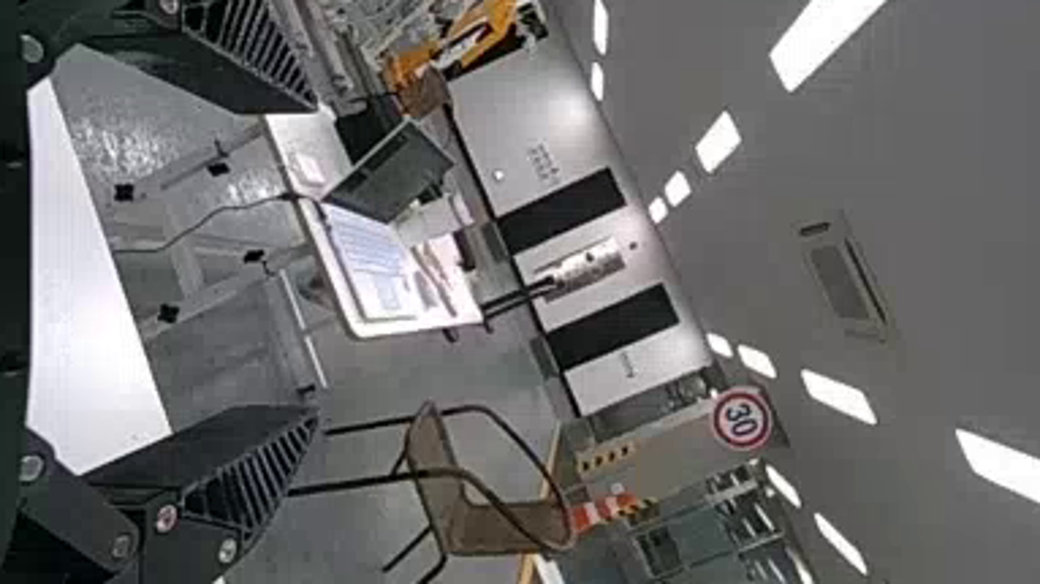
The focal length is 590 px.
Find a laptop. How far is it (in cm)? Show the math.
Pixel: (405, 167)
Endpoints: (359, 211), (430, 140)
Apparent span = √((430 - 359)² + (211 - 140)²) = 100 px
Physical span ≈ 21.5 cm
Distance from the camera = focal length · physical span / apparent span = 590 · 21.5 / 100 = 126.8 cm
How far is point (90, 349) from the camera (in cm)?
41.3
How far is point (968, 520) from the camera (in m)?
3.720
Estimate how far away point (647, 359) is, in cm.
982.1
